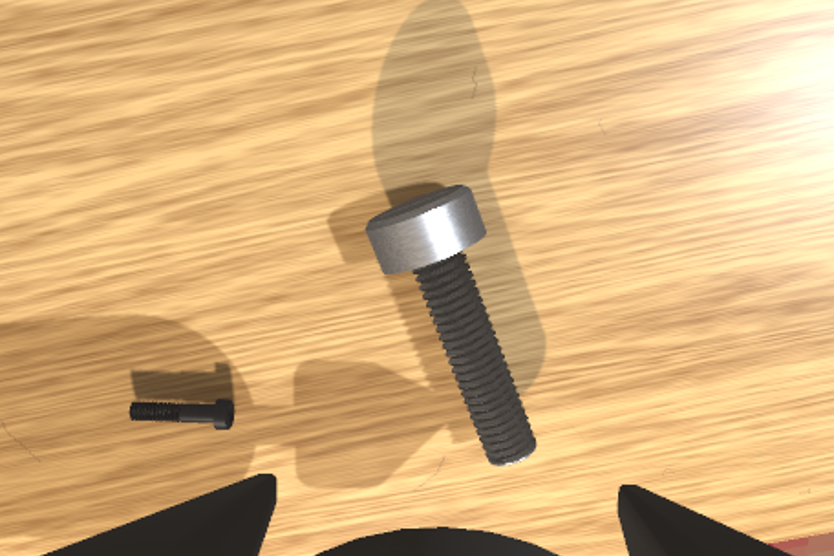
Which of the two, the bolt at (456, 310) or the bolt at (185, 412), is closer to the fingers of the gripper? Format: JSON

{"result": "bolt at (456, 310)"}

Which of the two, pixel (342, 134) or pixel (132, 498), is closer to the fingers of the gripper? Format: JSON

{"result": "pixel (342, 134)"}

